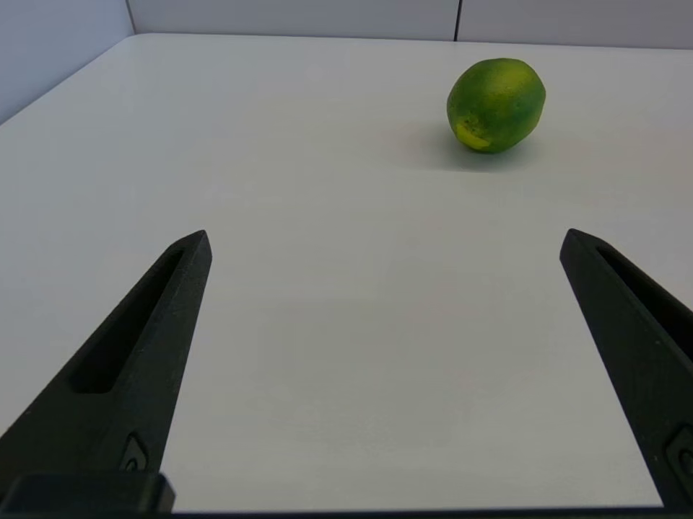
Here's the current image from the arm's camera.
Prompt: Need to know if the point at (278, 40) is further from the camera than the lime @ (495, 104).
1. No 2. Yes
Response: 2.

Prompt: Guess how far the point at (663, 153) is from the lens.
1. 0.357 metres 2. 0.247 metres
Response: 1.

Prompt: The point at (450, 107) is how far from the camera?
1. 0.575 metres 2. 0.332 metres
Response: 2.

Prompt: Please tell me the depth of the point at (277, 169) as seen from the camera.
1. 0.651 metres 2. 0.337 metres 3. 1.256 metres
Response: 2.

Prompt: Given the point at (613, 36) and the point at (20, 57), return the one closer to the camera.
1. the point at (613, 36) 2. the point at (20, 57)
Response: 2.

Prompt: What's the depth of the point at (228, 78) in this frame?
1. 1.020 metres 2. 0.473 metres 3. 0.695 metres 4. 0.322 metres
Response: 2.

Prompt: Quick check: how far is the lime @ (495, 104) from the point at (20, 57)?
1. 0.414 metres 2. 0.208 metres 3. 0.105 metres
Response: 1.

